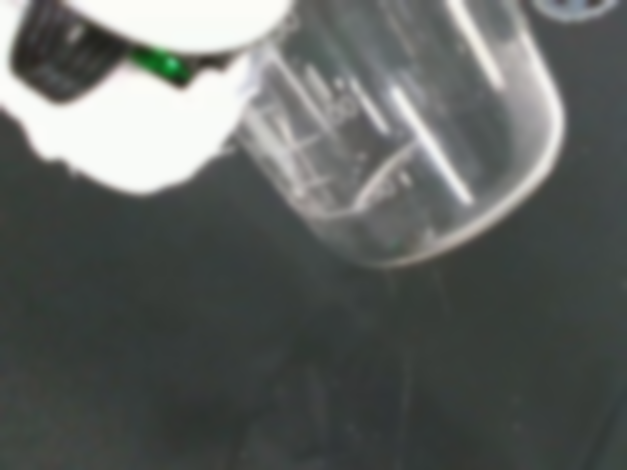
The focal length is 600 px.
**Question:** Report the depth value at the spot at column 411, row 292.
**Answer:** 31.3 cm

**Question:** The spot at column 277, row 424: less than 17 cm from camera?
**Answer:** no

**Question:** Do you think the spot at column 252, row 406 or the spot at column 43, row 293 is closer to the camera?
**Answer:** the spot at column 43, row 293

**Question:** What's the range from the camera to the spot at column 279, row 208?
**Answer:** 27.3 cm

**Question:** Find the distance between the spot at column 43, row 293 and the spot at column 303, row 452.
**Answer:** 13.7 cm

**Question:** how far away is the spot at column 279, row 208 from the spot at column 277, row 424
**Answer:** 9.9 cm

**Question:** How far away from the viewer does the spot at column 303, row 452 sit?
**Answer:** 28.1 cm

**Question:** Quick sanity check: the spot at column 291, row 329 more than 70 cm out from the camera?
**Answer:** no

